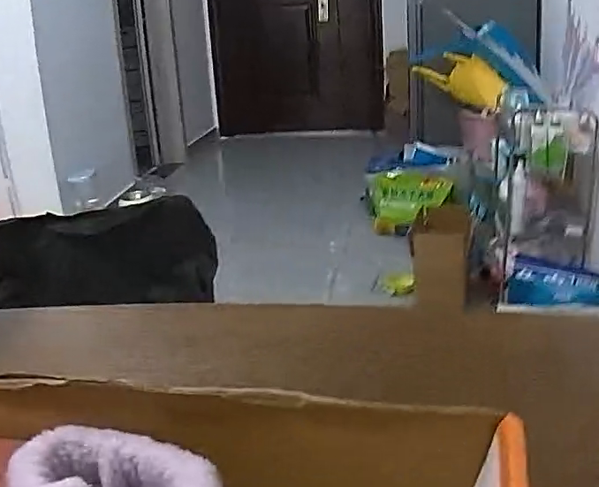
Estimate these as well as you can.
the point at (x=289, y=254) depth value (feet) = 8.5
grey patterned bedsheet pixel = Not found
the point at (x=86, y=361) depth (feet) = 1.4
